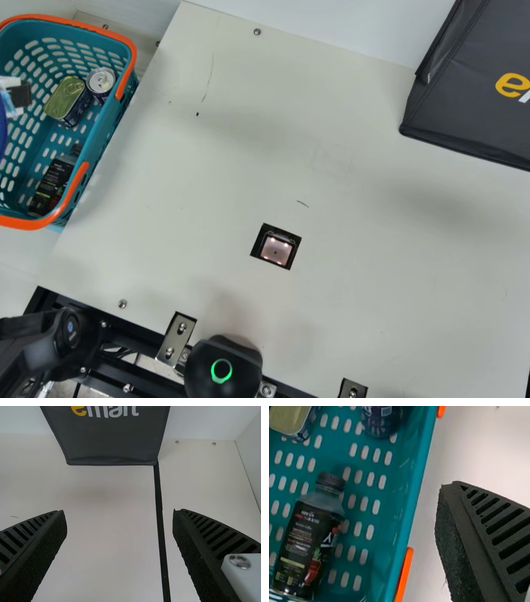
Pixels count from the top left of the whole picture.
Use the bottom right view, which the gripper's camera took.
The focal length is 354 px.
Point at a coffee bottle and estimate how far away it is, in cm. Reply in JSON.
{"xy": [308, 541], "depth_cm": 44.1}
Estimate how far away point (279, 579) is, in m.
0.439
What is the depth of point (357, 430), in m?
0.539
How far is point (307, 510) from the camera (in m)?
0.450
